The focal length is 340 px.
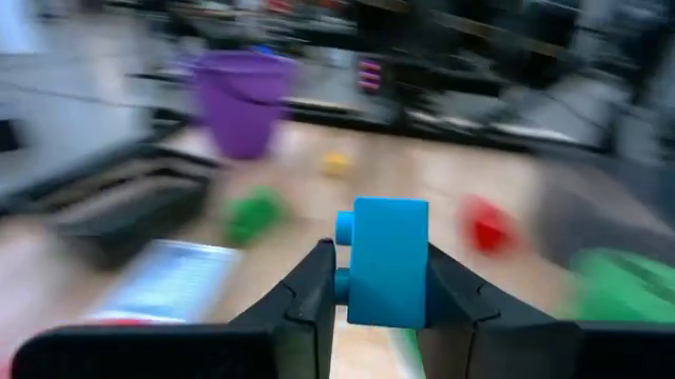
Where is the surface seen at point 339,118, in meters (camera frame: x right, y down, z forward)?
(-0.003, -0.147, 0.672)

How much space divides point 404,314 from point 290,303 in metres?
0.03

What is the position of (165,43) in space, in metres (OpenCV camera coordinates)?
(-1.941, -1.655, 3.748)

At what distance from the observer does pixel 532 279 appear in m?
0.32

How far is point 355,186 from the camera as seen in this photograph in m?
0.47

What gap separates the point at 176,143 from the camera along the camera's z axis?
0.55 m

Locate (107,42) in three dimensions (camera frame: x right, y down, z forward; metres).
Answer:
(-2.914, -1.880, 4.219)

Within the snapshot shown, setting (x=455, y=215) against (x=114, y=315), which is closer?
(x=114, y=315)

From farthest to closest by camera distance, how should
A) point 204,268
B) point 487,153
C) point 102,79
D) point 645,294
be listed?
point 102,79, point 487,153, point 204,268, point 645,294

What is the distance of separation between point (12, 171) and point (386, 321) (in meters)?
2.89

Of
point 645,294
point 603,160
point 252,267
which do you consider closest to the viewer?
point 645,294

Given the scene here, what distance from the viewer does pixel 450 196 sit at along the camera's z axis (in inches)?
18.19

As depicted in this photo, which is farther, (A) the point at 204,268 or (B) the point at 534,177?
(B) the point at 534,177

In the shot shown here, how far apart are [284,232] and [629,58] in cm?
58.9

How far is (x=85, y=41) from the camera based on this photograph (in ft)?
13.93

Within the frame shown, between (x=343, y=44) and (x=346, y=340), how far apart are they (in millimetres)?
1046

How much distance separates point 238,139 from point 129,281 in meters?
0.27

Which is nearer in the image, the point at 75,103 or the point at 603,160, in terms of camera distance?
the point at 603,160

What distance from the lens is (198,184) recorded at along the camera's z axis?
13.31 inches

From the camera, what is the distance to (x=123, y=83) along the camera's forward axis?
12.401 ft

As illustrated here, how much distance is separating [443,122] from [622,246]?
41.4cm

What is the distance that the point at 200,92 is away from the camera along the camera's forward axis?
1.456ft

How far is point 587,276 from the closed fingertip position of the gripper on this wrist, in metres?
0.19

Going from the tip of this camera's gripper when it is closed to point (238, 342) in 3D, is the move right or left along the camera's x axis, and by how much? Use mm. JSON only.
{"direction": "left", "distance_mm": 21}

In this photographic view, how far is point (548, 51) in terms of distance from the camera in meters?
0.28

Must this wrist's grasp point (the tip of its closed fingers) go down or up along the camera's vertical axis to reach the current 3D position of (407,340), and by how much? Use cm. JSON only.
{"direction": "down", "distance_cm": 8.0}

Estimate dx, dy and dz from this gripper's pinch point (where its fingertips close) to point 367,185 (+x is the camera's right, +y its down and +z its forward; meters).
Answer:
(0.027, -0.029, 0.359)
